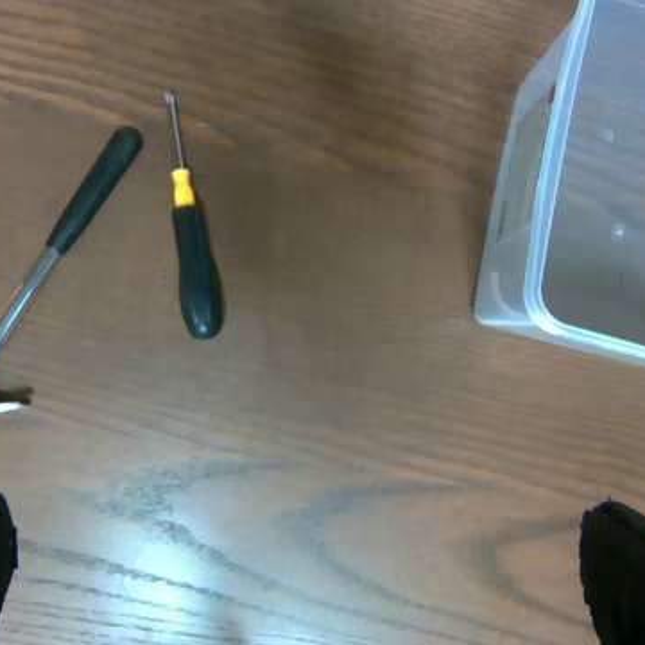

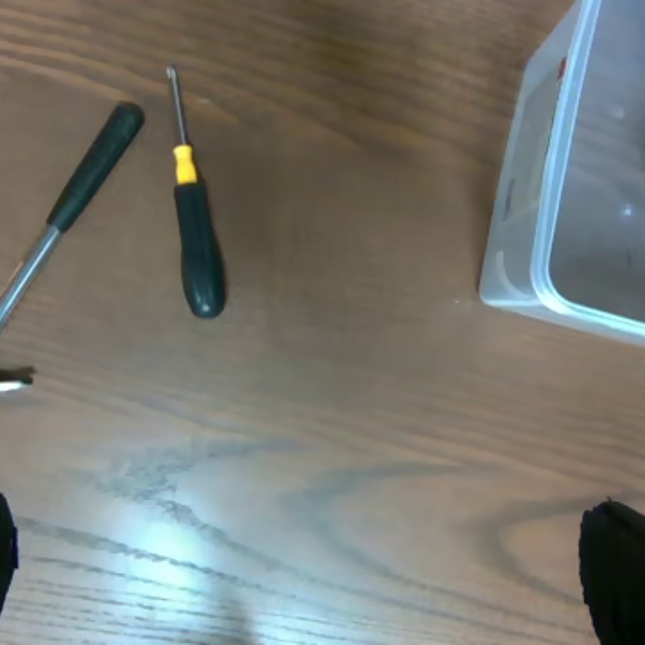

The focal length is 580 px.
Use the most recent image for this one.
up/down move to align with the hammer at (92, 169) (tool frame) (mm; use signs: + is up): 5
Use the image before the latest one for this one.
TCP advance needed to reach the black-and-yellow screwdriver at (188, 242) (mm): 249
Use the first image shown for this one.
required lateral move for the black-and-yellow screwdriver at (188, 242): left
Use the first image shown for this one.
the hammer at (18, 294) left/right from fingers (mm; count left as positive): 161
